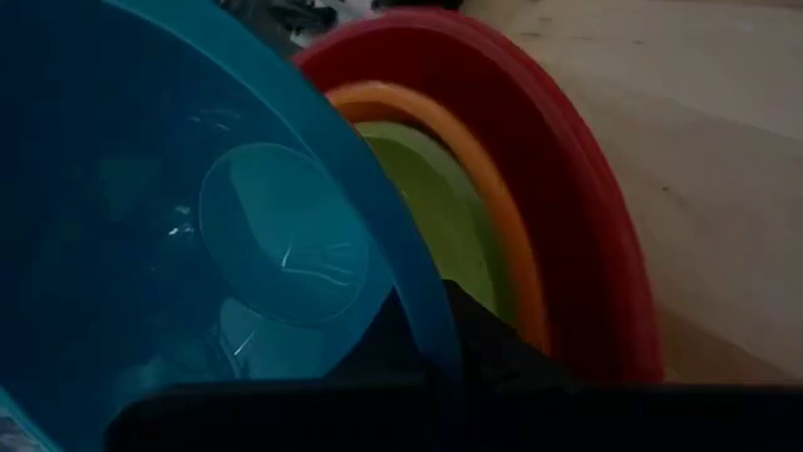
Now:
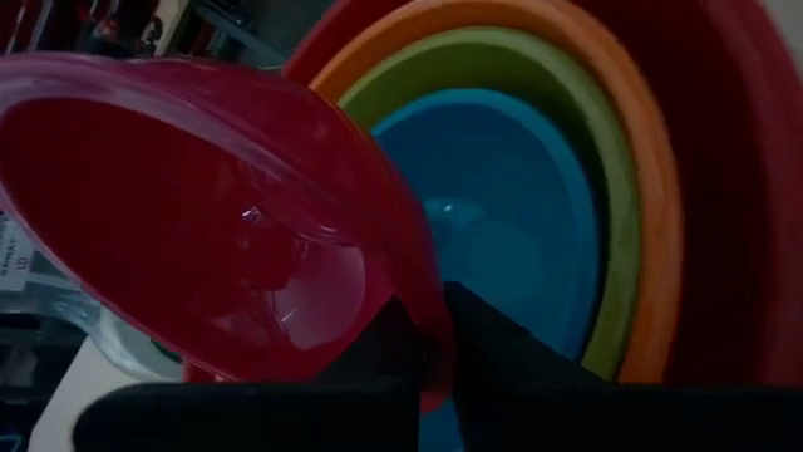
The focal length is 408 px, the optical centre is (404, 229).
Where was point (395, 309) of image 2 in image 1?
on the gripper
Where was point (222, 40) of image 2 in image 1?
hidden
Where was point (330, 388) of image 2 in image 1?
on the gripper
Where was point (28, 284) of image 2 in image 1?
out of view
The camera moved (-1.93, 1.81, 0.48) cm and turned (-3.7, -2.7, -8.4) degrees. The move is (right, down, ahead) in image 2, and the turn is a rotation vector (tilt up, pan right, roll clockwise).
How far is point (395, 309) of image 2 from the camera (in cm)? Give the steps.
Match in image 1: it moves with the camera, so can't triangulate
Estimated depth ≈ 8.4 cm
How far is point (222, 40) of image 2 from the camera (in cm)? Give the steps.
Match in image 1: hidden, so can't triangulate
Estimated depth ≈ 260.6 cm
